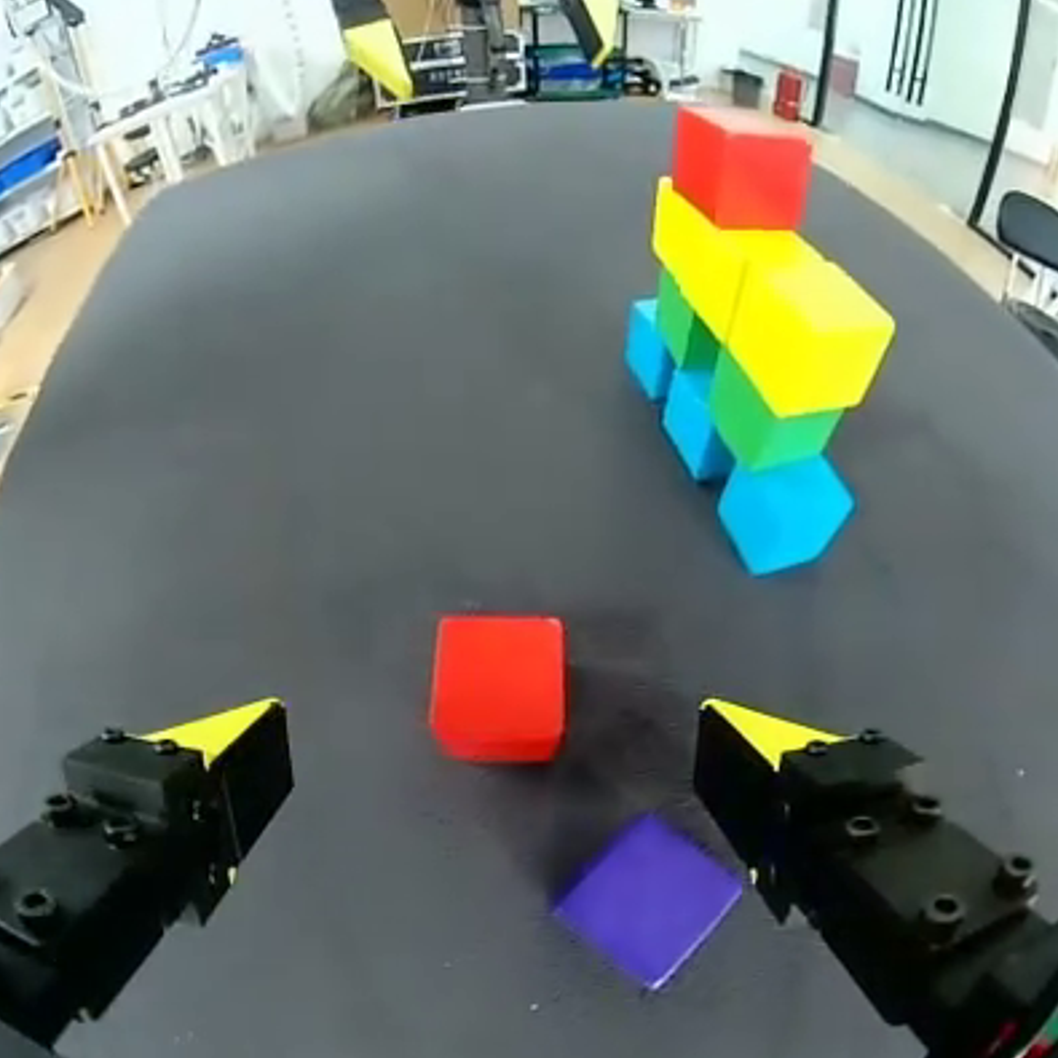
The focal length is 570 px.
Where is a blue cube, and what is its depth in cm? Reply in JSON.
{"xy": [783, 515], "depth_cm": 15.6}
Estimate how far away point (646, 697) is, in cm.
15.0
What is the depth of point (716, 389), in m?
0.16
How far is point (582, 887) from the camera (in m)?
0.10
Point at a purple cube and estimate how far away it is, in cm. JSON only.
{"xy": [652, 893], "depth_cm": 9.3}
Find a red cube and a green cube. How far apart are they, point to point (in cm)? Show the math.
Red cube: pixel (499, 684), depth ≈ 12.4 cm
Green cube: pixel (759, 437), depth ≈ 14.9 cm
Difference across the image ≈ 9.4 cm
Depth difference = 14.9 - 12.4 = 2.5 cm
Distance = sqrt(difference across the image^2 + depth difference^2) = sqrt(9.4^2 + 2.5^2) = 9.7 cm
